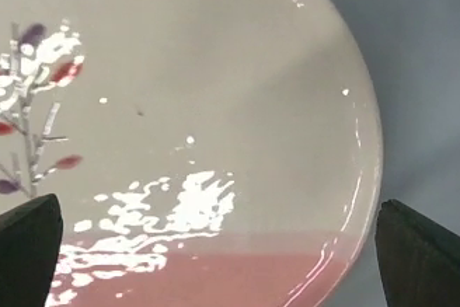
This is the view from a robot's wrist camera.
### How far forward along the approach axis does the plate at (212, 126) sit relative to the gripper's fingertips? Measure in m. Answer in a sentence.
Counting only the direction the gripper points, the plate is ahead of the jaw tips by 0.067 metres.

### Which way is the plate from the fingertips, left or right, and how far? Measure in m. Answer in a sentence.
Seen from the wrist camera, the plate is offset from the fingertips by 0.004 metres to the left.

